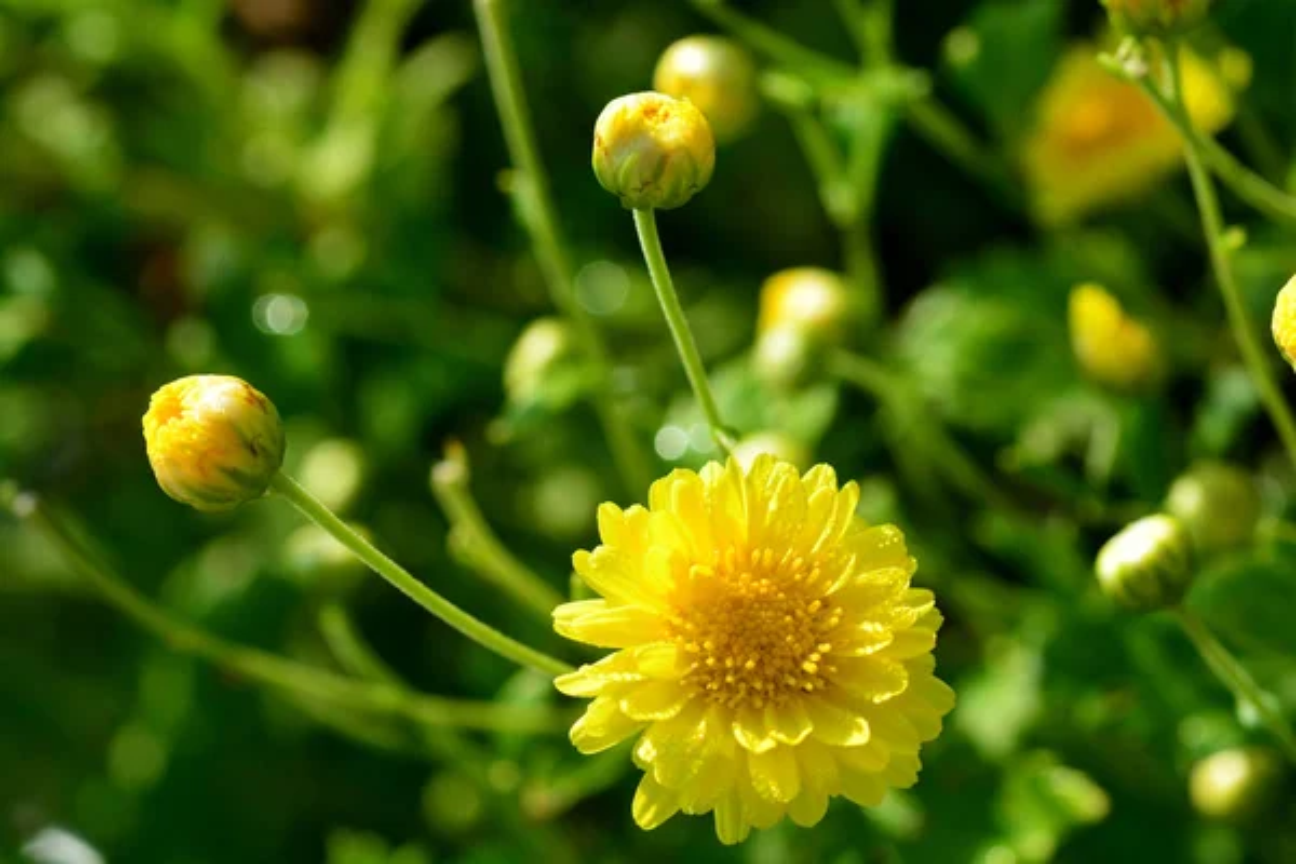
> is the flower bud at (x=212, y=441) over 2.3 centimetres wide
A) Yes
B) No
B
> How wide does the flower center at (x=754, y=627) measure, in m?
0.014 metres
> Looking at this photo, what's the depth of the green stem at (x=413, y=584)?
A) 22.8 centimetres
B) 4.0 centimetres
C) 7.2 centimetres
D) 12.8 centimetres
A
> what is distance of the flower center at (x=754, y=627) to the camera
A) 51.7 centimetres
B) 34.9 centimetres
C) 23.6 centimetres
C
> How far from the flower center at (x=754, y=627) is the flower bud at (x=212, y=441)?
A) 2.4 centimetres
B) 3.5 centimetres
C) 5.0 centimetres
C
